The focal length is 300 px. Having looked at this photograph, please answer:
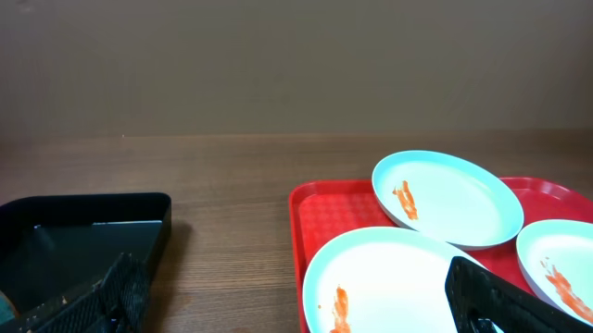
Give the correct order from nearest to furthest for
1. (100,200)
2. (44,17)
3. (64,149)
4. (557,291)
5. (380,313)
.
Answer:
(380,313) < (557,291) < (100,200) < (44,17) < (64,149)

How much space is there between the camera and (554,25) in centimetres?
55.0

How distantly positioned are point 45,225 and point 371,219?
15.42 inches

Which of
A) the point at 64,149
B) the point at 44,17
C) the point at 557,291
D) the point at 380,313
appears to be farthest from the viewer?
the point at 64,149

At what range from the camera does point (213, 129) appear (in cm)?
59.4

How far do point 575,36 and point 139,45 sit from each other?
0.799m

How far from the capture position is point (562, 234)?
0.347 m

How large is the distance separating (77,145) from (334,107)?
1.594 ft

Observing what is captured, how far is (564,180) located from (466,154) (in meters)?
0.146

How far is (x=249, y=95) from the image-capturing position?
566 millimetres

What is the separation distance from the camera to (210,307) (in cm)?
27.0

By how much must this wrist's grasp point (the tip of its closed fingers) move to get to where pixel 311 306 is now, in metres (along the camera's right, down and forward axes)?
(0.014, 0.088, 0.166)

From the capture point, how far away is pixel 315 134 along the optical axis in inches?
23.94

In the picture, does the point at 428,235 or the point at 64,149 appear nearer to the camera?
the point at 428,235

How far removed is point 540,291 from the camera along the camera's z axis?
279 millimetres

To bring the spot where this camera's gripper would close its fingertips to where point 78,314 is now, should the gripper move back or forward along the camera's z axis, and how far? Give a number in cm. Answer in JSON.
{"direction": "back", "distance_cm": 2.8}

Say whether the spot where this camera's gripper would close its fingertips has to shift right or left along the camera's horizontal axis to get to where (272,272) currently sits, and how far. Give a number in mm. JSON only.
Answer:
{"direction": "left", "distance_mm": 23}

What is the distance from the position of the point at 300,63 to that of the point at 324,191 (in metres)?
0.256

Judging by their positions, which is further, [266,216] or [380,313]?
[266,216]

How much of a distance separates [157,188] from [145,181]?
3.1 centimetres

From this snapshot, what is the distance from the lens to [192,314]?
0.864 feet

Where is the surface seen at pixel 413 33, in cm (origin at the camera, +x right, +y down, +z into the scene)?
(21.0, -24.1, 53.5)

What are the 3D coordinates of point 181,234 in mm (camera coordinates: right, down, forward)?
(-135, 78, 352)

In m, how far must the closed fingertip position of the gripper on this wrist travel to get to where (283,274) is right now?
0.223

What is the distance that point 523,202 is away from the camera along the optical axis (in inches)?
16.49

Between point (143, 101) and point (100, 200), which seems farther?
point (143, 101)

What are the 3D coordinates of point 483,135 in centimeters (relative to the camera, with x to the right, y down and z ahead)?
(39.2, -6.8, 62.7)
